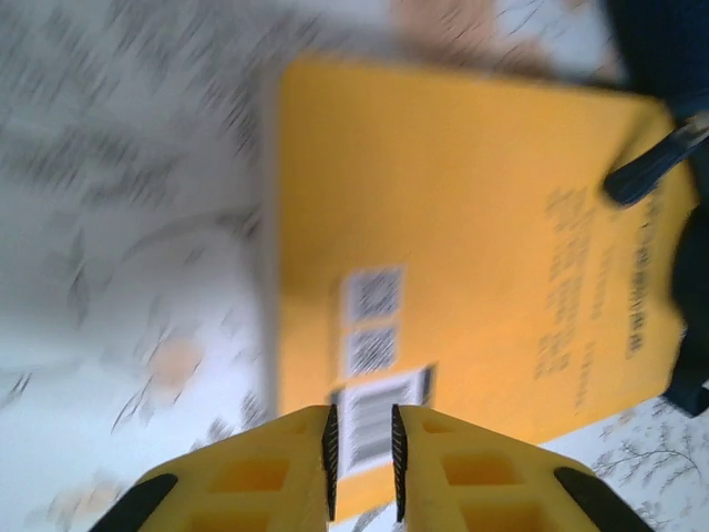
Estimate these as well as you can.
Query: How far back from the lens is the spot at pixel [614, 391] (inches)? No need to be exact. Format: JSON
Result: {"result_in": 8}
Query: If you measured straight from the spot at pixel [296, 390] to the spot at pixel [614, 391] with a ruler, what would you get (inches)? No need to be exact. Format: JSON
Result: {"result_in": 6}
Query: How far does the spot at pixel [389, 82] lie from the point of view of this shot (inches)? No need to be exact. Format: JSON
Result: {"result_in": 4}
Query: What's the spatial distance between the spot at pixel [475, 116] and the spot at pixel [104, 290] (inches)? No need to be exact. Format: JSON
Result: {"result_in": 4}
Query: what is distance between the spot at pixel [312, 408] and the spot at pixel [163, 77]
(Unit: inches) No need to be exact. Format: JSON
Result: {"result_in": 3}
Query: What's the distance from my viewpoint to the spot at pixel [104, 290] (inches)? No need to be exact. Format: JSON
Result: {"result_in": 4}
